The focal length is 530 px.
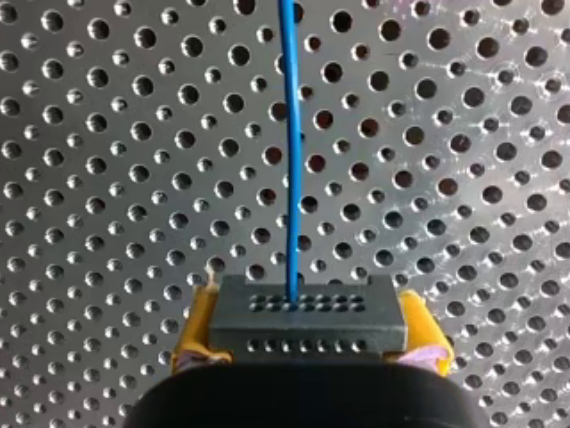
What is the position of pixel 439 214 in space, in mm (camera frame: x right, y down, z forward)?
(71, 0, 246)

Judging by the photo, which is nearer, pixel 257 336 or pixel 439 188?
pixel 257 336

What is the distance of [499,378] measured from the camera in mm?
274

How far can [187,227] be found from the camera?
26.0cm

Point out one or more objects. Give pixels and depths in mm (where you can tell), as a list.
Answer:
- table (54, 222): 266 mm
- connector (307, 314)

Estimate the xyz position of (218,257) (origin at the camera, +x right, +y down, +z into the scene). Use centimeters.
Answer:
(-3.3, 2.2, 26.7)

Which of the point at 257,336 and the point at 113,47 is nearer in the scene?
the point at 257,336

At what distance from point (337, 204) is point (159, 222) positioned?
0.086m

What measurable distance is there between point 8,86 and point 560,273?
267 millimetres

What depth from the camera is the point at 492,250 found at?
25.0 centimetres

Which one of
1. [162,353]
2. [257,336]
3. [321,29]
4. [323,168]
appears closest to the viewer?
[257,336]

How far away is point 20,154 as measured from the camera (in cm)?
25.9

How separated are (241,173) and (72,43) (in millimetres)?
90

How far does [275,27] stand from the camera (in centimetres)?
22.4

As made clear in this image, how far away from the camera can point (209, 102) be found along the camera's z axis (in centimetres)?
23.8

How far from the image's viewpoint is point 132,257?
0.885 feet

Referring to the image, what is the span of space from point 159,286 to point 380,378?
8.49 inches

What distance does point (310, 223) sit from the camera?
254 millimetres
